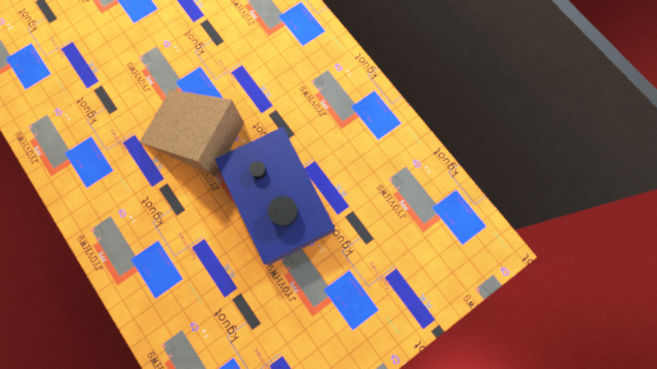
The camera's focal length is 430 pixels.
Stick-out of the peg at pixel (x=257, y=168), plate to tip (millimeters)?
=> 20
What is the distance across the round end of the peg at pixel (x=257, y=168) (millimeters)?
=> 27
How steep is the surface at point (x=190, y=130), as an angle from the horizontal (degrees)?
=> 33
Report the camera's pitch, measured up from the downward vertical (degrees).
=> 13
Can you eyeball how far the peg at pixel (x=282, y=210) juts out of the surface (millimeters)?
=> 30
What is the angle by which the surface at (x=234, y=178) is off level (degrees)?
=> 0
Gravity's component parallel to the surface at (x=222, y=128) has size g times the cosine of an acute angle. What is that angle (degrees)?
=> 1
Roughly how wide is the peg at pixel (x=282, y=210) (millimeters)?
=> 49
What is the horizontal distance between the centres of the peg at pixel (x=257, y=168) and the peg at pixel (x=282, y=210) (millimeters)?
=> 87
